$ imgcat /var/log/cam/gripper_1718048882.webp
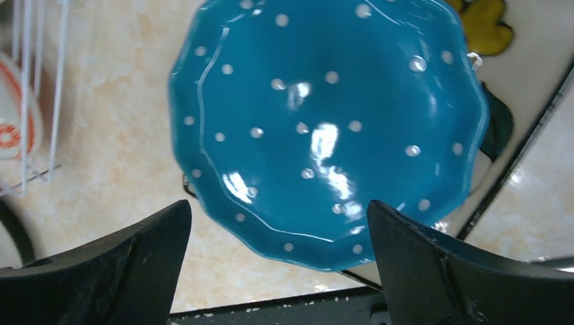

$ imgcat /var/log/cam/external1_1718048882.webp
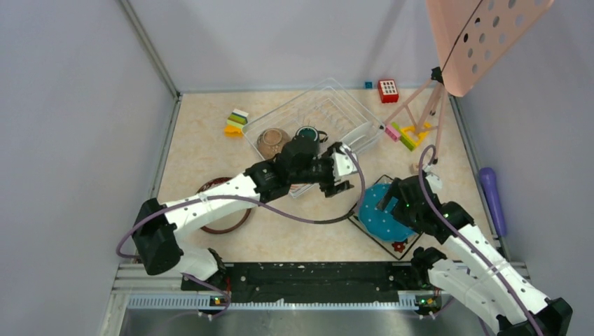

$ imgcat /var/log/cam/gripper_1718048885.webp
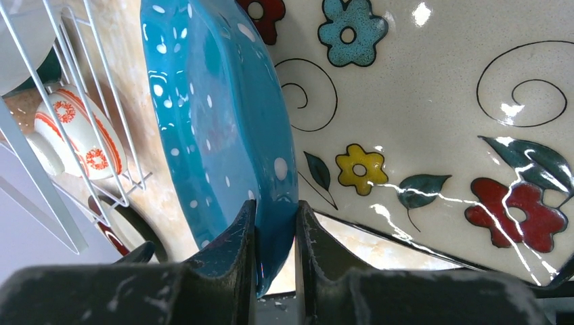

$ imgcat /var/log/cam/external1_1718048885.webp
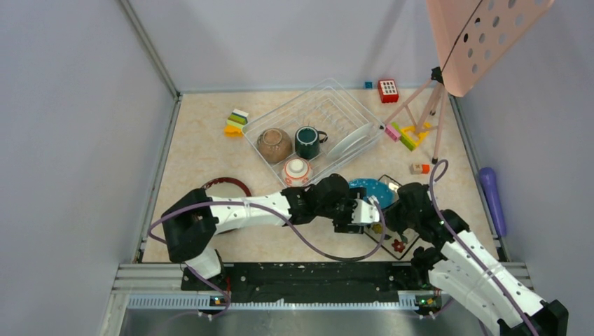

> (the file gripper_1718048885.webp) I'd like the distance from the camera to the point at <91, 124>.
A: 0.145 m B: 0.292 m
B: 0.292 m
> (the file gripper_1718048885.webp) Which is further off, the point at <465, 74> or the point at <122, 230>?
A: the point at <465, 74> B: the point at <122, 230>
B: the point at <122, 230>
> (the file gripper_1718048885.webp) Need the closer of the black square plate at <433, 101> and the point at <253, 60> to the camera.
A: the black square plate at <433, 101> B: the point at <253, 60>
B: the point at <253, 60>
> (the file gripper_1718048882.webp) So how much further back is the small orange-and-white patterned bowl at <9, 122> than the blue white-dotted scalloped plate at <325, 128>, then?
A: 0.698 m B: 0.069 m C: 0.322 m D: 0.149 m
B: 0.069 m
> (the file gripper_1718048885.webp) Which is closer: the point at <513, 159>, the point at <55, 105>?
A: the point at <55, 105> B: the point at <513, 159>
B: the point at <513, 159>
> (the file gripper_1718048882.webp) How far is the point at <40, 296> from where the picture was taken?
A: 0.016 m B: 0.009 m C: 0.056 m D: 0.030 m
C: 0.056 m
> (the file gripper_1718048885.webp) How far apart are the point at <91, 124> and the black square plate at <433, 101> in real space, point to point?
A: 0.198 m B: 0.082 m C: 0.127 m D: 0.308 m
D: 0.308 m
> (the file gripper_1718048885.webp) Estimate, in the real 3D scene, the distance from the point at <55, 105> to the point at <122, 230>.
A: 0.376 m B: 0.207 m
A: 0.376 m
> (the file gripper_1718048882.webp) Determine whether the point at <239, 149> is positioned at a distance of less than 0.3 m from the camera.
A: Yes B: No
A: Yes
